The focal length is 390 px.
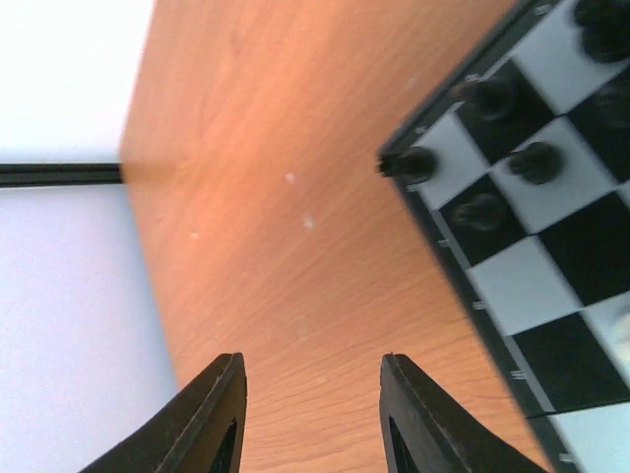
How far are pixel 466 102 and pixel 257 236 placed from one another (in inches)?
8.74

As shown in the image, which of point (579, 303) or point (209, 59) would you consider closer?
point (579, 303)

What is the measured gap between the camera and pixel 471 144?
0.540 ft

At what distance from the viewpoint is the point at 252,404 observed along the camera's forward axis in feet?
1.289

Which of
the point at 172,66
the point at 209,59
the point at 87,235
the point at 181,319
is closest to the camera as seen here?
the point at 209,59

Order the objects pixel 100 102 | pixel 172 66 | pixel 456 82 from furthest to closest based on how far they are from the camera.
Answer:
pixel 100 102
pixel 172 66
pixel 456 82

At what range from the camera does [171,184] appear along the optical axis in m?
0.503

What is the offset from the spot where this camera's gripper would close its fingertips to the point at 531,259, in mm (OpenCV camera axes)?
(86, -26, 56)

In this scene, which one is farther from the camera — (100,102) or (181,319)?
(100,102)

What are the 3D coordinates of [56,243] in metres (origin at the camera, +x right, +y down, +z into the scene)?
(-0.421, 0.009, 0.630)

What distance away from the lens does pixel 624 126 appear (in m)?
0.121

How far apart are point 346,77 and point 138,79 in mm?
446

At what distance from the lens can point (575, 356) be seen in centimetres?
14.2

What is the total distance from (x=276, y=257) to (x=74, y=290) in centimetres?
45.6

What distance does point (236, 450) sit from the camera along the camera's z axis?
0.283ft

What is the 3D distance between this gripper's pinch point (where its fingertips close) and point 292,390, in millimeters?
254

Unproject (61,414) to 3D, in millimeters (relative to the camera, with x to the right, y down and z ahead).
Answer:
(-349, 246, 532)

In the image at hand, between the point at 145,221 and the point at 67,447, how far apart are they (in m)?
0.335

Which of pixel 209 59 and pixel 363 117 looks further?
pixel 209 59

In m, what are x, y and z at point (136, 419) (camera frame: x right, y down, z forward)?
(-0.263, 0.272, 0.574)

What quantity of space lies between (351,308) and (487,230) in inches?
4.69

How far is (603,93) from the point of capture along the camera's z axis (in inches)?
4.95

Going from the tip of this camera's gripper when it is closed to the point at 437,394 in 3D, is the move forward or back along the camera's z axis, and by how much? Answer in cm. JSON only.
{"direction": "back", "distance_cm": 2.6}

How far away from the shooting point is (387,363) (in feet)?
0.294

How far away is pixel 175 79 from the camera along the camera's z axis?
0.451 meters

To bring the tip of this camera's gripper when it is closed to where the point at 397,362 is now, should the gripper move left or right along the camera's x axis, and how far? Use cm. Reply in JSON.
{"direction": "right", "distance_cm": 1.8}

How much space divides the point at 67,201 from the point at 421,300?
0.675m
